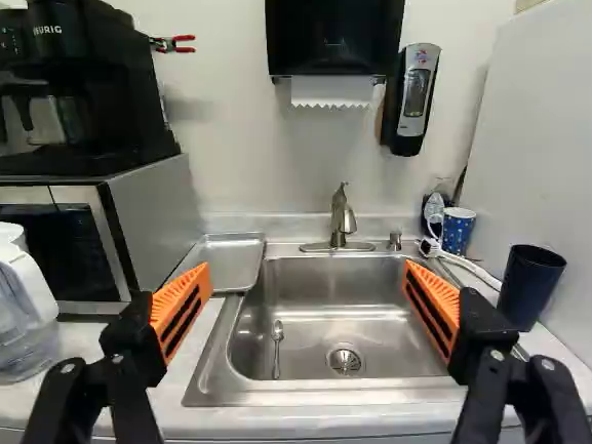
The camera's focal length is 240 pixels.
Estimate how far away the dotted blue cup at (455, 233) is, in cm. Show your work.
Real size ≈ 14.3 cm
Edge pixels: (452, 252), (461, 208)
Size in pixels = √((461 - 452)² + (252 - 208)²) = 45 px
Depth = focal length · real size / size in pixels = 240 · 14.3 / 45 = 76.3 cm
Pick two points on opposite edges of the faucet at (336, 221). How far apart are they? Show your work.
Real size ≈ 19.9 cm
Edge pixels: (336, 191), (337, 250)
Size in pixels = √((337 - 336)² + (250 - 191)²) = 59 px
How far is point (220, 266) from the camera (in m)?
0.745
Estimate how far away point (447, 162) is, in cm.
85.0
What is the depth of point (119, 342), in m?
0.103
